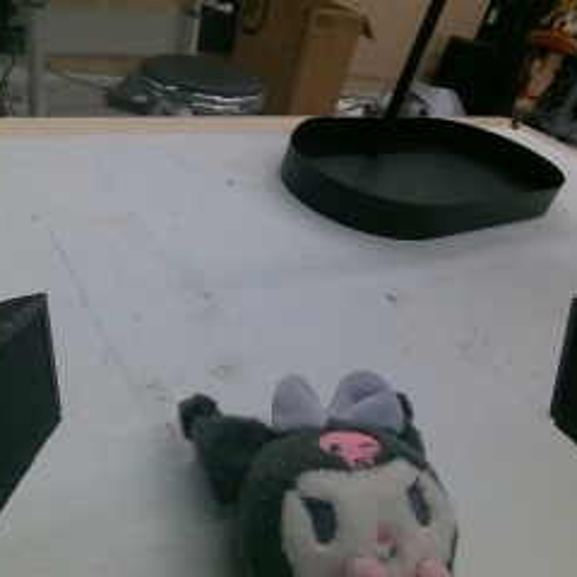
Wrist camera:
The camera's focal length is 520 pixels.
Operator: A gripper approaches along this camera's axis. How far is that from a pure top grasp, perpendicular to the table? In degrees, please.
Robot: approximately 55 degrees
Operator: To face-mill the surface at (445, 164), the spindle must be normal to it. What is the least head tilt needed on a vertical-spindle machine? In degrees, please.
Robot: approximately 1 degree
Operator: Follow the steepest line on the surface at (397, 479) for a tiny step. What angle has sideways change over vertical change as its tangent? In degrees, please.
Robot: approximately 87 degrees
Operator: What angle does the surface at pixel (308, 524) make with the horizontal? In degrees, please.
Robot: approximately 28 degrees
